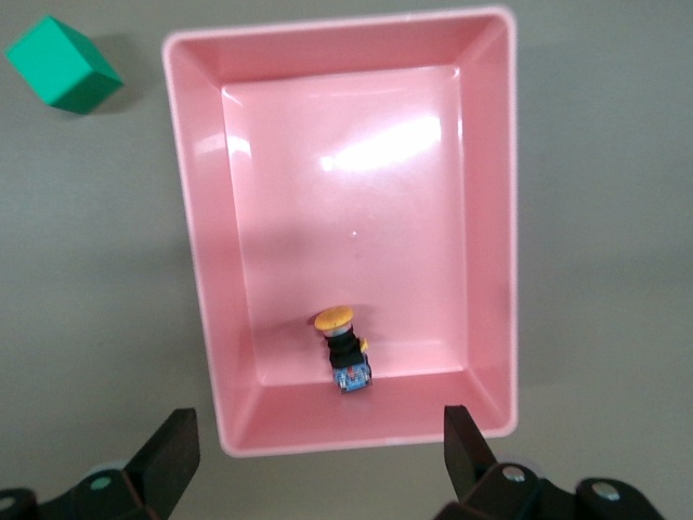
From the viewpoint of someone looking out from the camera, is the green cube at (x=56, y=59) on their right or left? -> left
If the gripper pulled the green cube at (x=56, y=59) sideways toward itself, which way would the green cube at (x=56, y=59) slide, left or right, from the camera's view? -> right
